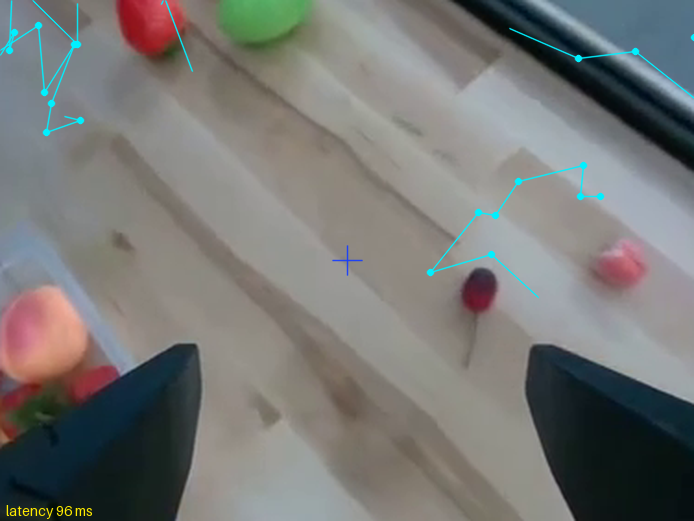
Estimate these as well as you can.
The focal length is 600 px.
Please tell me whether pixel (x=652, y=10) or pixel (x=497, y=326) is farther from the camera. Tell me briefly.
Pixel (x=652, y=10), by depth.
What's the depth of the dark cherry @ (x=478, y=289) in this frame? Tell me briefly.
About 33.5 cm from the camera.
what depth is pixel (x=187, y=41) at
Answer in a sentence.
It's about 43.2 cm away.
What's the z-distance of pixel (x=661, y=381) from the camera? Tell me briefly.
Estimated at 32.5 cm.
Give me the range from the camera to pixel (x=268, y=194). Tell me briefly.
Maybe 38.5 cm.
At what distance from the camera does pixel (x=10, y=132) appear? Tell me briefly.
Depth: 42.2 cm.
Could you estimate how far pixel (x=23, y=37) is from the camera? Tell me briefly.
Approximately 45.0 cm.
